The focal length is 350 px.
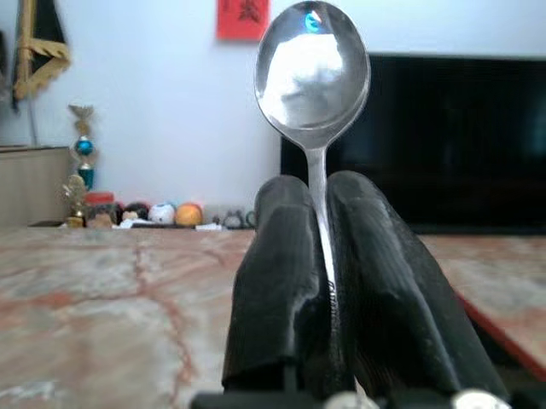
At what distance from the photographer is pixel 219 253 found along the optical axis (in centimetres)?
63.6

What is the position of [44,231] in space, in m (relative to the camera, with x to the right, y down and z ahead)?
(-0.548, 0.074, 0.830)

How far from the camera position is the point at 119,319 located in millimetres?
407

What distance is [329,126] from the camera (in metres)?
0.112

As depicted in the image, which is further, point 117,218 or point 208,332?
point 117,218

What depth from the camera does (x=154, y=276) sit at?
528 millimetres

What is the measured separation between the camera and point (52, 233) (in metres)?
0.816

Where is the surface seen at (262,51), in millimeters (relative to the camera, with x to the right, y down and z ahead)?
(-3, -53, 121)

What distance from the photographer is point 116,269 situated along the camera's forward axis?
552mm

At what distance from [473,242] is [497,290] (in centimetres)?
33.1

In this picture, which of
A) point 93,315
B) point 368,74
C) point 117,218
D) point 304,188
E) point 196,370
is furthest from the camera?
point 117,218

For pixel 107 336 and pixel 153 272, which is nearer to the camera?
pixel 107 336

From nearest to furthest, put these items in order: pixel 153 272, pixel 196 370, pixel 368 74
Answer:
1. pixel 368 74
2. pixel 196 370
3. pixel 153 272

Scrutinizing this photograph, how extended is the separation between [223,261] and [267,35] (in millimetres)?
508

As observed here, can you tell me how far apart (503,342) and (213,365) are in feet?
1.098

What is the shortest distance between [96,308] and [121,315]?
0.140ft

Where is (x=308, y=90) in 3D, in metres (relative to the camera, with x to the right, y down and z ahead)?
(0.013, -0.037, 0.115)

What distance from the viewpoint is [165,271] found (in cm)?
55.0

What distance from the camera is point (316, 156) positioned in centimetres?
10.9

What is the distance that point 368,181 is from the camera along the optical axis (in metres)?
0.091

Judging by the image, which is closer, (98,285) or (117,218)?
(98,285)

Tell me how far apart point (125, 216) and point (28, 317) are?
0.884 m

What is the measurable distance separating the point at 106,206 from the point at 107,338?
0.965 meters
